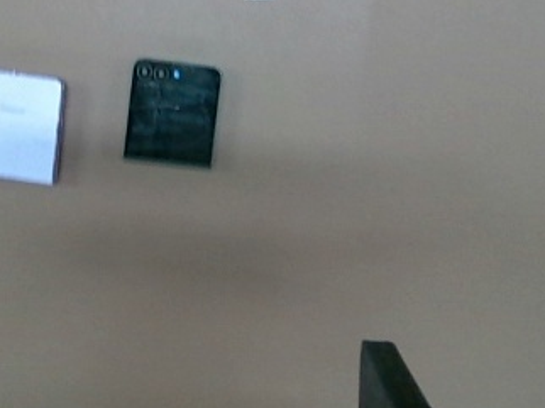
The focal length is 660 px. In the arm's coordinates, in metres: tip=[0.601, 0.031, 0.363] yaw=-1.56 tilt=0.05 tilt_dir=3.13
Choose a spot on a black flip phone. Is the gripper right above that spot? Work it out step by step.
Black flip phone: pixel (175, 93)
Where the gripper would land: (196, 124)
Error right in the image ≈ -0.017 m
Error up in the image ≈ 0.025 m
Image right, in the arm's axes = (cos(yaw), sin(yaw)) = (cos(-1.56), sin(-1.56)) = (0.011, -1.000)
Image up, in the arm's axes = (-sin(yaw), cos(yaw)) = (1.000, 0.011)
Move = error right × image right + error up × image up = -0.017 × (0.011, -1.000) + 0.025 × (1.000, 0.011) = (0.025, 0.017) m
New position = tip + move = (0.601, 0.031) + (0.025, 0.017) = (0.626, 0.048) m
Distance to move = √(0.025² + 0.017²) = 0.030 m
Lined up (within 0.02 m)? 0.030 ≥ 0.02, so no
